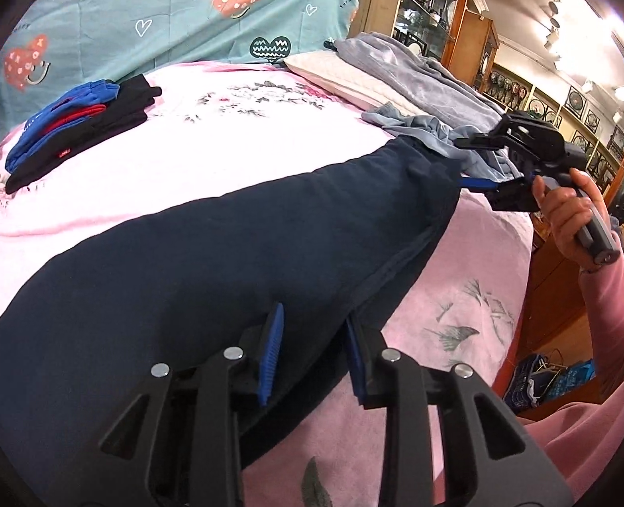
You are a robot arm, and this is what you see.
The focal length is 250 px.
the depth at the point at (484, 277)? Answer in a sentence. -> From the lens, the point at (484, 277) is about 7 in away.
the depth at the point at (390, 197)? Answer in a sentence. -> From the lens, the point at (390, 197) is about 8 in away.
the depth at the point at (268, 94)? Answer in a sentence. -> From the lens, the point at (268, 94) is about 17 in away.
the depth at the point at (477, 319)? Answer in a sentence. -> From the lens, the point at (477, 319) is about 5 in away.
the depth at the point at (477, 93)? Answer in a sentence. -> From the lens, the point at (477, 93) is about 18 in away.
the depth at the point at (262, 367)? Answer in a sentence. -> From the lens, the point at (262, 367) is about 3 in away.
